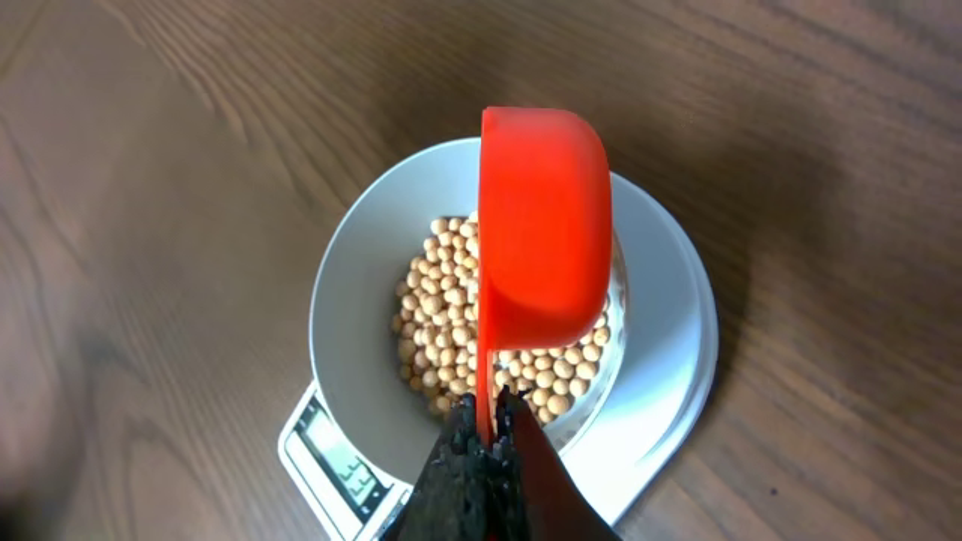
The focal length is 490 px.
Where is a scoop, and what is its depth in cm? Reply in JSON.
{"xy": [546, 178], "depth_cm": 10.3}
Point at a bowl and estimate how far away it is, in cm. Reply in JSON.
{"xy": [426, 188], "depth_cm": 19.4}
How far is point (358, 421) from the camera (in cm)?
17.5
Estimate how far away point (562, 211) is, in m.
0.10
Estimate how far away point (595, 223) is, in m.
0.10
